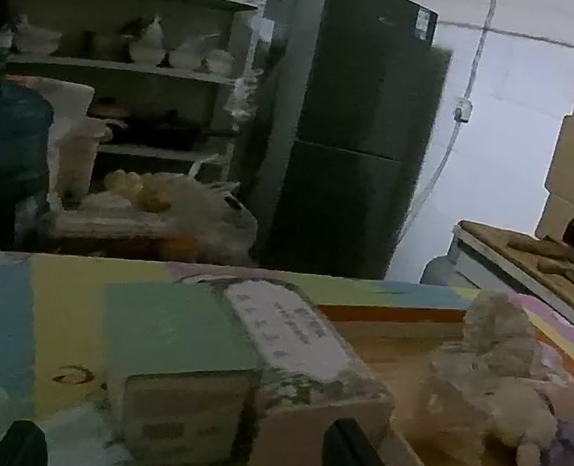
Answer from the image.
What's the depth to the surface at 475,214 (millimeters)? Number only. 2067
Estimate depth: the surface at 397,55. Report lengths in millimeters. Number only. 2007
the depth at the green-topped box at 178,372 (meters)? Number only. 0.218
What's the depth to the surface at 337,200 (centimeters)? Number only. 219.9
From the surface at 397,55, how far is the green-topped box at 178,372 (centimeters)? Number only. 204.7
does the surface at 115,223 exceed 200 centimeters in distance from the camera no
